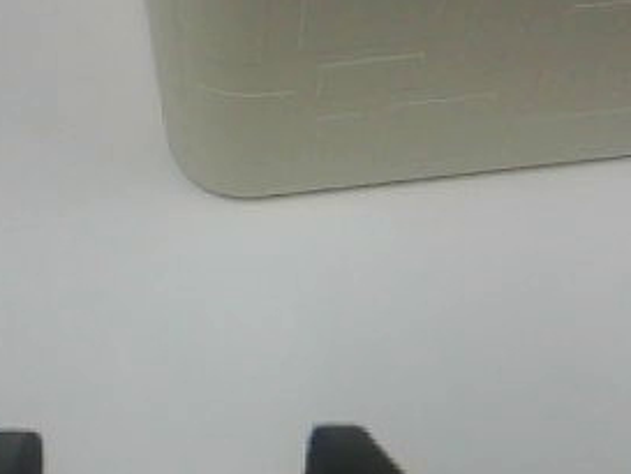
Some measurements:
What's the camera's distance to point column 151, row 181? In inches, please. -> 17.7 in from the camera.
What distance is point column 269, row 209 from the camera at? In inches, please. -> About 17.5 in.
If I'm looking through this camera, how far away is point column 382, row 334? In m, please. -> I'd say 0.416 m.
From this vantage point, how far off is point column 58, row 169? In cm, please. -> It's about 44.9 cm away.
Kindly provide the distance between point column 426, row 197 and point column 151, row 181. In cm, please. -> Around 10.7 cm, point to point.
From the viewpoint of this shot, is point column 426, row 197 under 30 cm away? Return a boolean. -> false
